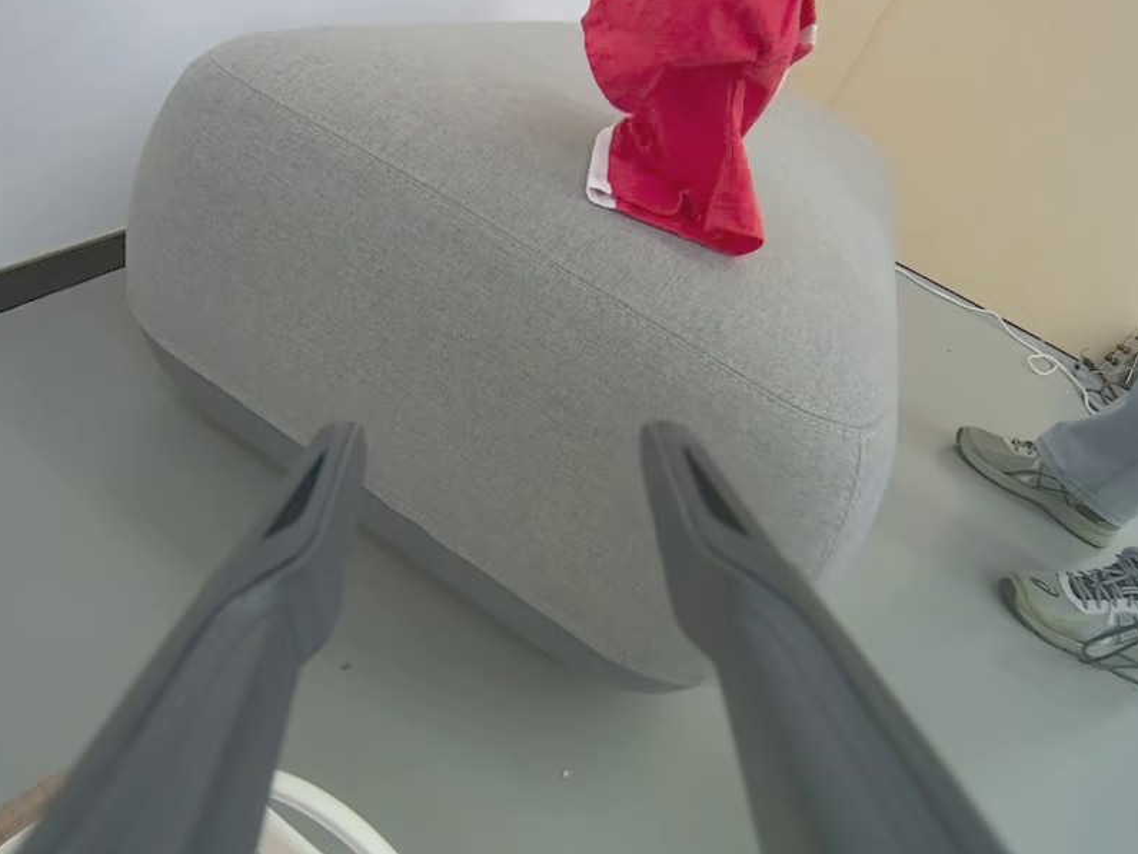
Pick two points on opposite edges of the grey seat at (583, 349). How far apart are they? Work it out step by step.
True size: about 51.6 cm
Edges: (131, 199), (893, 452)
Apparent size = sqrt((893 - 131)^2 + (452 - 199)^2) = 803 px
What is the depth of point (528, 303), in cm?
39.5
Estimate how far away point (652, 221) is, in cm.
41.5
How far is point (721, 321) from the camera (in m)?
0.389
